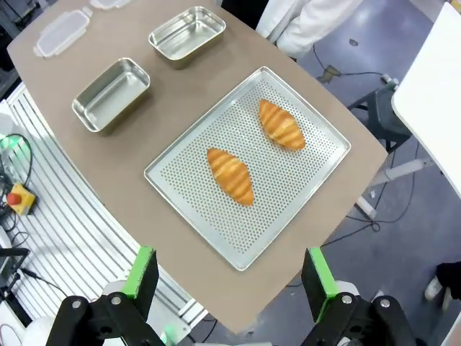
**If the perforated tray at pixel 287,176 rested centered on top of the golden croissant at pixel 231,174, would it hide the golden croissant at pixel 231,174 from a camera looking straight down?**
yes

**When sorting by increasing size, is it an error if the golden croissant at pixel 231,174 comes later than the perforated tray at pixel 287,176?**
yes

